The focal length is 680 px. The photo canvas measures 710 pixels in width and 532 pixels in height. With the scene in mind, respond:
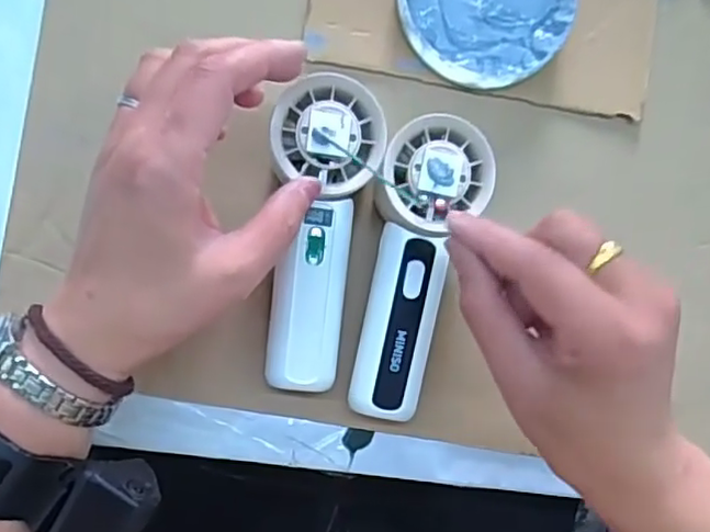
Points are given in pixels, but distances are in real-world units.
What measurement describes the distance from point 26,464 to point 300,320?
14.3cm

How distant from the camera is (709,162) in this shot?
0.436 meters

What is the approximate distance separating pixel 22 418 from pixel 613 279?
0.246m

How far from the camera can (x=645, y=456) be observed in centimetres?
27.0

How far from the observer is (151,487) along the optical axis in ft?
0.951

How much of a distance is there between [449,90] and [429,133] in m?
0.062

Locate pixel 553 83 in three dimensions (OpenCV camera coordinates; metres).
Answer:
(0.118, -0.104, 0.425)

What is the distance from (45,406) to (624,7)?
1.296 feet

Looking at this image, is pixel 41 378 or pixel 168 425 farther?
pixel 168 425

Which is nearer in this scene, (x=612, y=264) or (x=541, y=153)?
(x=612, y=264)

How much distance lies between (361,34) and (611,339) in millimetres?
243

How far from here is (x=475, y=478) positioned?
0.389 metres

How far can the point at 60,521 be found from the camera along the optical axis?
0.287 m

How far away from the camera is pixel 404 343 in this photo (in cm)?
35.8

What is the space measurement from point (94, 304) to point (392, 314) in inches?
5.81

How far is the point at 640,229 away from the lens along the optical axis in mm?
430

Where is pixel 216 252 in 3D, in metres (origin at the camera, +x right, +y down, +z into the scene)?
(-0.059, -0.004, 0.296)

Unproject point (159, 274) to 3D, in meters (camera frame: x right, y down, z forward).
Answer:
(-0.079, 0.005, 0.281)

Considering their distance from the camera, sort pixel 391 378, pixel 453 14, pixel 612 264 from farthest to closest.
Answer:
pixel 453 14, pixel 391 378, pixel 612 264

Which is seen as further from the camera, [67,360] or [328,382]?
[328,382]

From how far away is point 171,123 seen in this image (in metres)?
0.285

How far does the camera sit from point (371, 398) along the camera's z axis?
35.4 centimetres

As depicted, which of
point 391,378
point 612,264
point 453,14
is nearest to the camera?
point 612,264
